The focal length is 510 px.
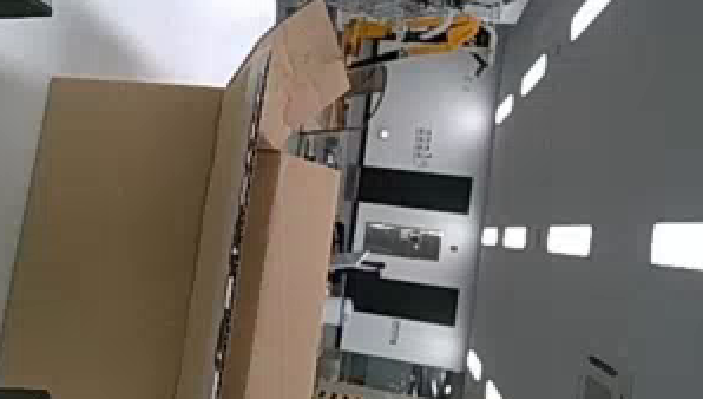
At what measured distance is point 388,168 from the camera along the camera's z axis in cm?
1078.4

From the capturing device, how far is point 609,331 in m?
4.254

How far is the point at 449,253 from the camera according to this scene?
10517mm

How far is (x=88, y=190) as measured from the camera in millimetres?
272

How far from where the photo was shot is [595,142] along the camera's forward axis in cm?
518.5

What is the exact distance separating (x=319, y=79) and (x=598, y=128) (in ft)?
17.794

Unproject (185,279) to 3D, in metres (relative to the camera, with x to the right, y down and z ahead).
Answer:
(-0.091, 0.044, 0.271)

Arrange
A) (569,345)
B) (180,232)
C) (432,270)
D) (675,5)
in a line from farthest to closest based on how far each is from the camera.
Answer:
(432,270), (569,345), (675,5), (180,232)

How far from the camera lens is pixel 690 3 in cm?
371.7

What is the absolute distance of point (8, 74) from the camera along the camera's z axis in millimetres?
257

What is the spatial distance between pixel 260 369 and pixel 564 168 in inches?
242.45

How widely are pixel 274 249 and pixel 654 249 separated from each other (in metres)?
3.829

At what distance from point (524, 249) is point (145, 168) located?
7507 millimetres

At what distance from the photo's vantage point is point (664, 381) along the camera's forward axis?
10.985 feet

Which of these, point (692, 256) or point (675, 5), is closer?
point (692, 256)

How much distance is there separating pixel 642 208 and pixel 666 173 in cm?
36.2

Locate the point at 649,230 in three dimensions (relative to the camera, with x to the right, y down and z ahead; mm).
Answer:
(2099, 219, 3836)

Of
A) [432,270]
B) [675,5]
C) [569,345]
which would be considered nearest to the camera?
[675,5]

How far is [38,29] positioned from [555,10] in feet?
26.190

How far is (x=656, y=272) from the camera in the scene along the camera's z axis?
364.3cm

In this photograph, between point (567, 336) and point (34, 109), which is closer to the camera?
point (34, 109)

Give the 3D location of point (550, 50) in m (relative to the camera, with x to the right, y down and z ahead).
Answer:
(2.733, -2.063, 7.387)

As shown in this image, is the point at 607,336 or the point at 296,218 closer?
the point at 296,218
